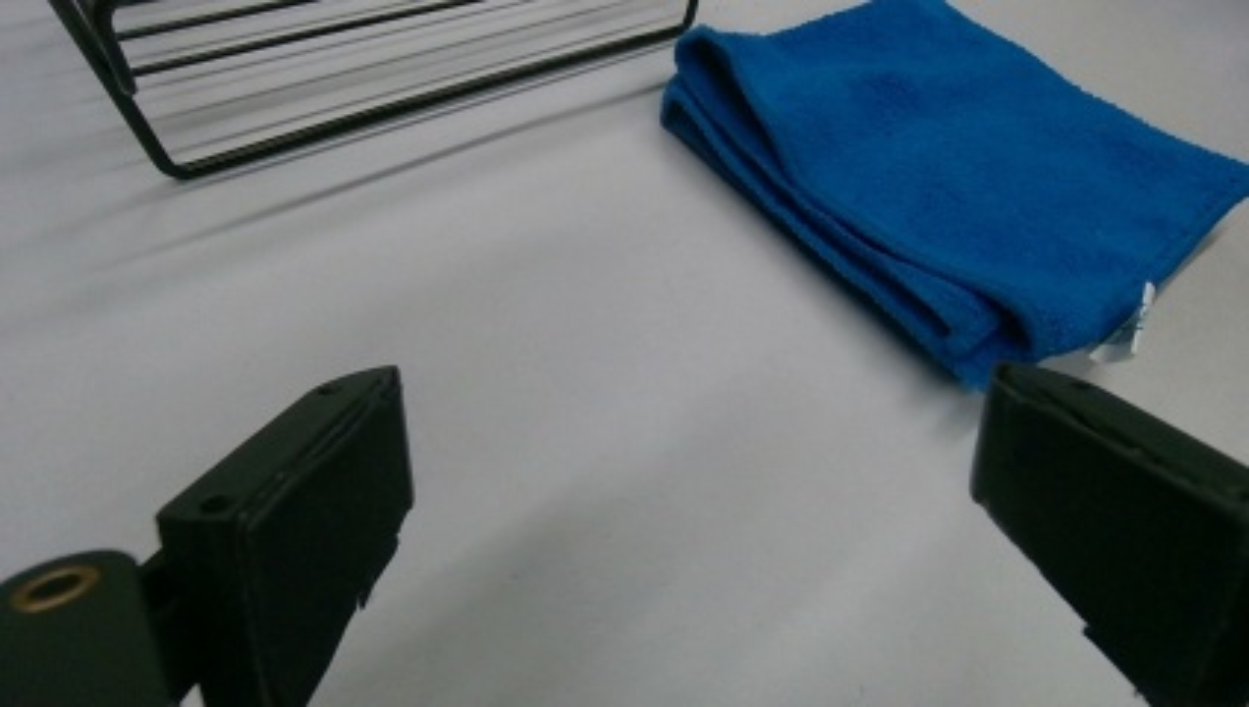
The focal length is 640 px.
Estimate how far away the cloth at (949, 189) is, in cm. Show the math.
Real span: about 15.8 cm
Opposite edges: (677, 44), (1142, 293)
Span in pixels = sqrt((1142 - 677)^2 + (293 - 44)^2) = 527 px
Distance from the camera = focal length * real span / span in pixels = 640 * 15.8 / 527 = 19.2 cm
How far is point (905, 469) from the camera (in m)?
0.157
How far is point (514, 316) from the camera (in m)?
0.171
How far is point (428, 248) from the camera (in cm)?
18.1
